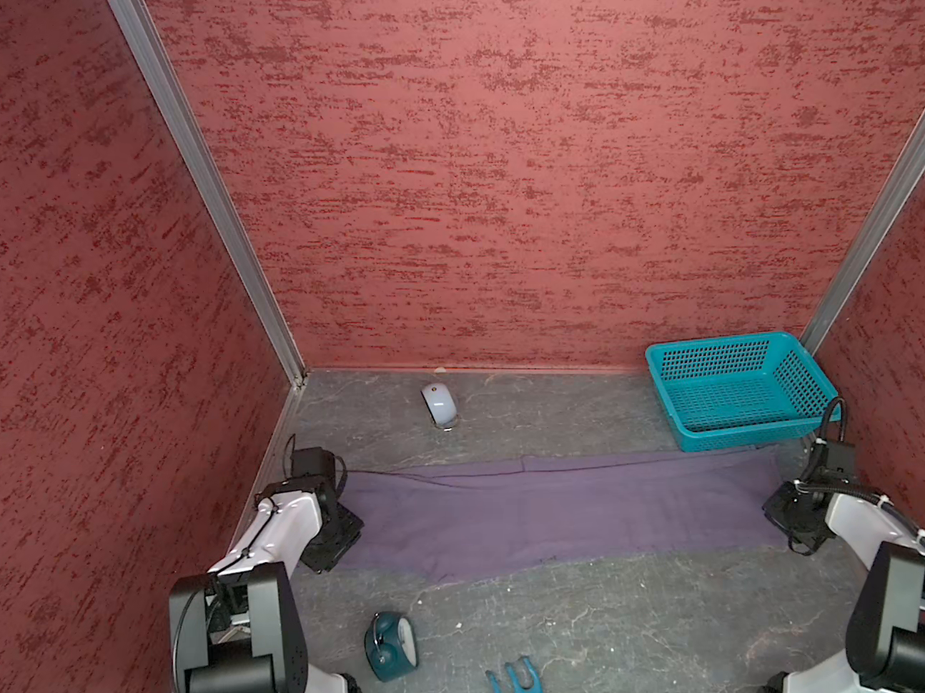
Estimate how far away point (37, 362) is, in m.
0.603
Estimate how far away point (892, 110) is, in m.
0.832
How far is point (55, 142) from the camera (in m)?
0.623
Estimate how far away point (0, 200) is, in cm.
55.7
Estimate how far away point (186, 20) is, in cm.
73.9
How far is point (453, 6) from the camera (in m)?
0.719
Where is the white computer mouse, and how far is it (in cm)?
(437, 396), 107.1 cm
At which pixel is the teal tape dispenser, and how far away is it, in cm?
(391, 641), 76.8 cm
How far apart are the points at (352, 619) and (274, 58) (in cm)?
88.3
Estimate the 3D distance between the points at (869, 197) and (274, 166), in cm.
106.7
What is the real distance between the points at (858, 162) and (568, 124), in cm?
51.3
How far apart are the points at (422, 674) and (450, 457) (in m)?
0.419
